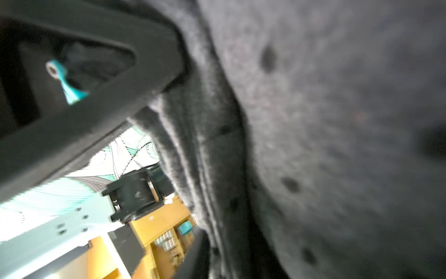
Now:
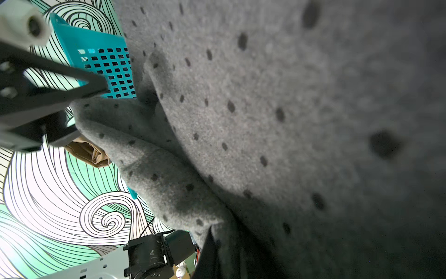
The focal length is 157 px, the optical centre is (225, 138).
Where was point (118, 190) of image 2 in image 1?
hidden
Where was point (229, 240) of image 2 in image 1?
moved
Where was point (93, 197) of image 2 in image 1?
hidden
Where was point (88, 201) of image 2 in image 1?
hidden
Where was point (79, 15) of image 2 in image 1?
out of view
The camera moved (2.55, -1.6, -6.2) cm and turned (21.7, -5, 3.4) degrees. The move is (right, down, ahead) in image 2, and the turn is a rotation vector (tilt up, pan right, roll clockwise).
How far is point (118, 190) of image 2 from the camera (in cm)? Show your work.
Same point in image 1: hidden, so can't triangulate
Estimated depth ≈ 60.3 cm
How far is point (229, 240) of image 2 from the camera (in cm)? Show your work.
Same point in image 1: it moved, so can't triangulate
Estimated depth ≈ 7.4 cm
